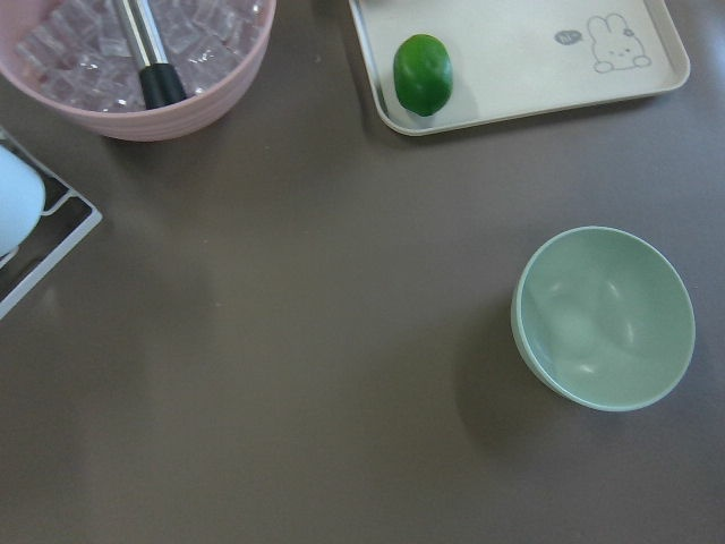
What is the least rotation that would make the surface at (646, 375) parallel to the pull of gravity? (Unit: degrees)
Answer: 22
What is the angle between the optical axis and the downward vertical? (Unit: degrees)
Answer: 17
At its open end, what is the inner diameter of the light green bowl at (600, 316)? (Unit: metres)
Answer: 0.13
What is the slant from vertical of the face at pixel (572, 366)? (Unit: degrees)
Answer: 81
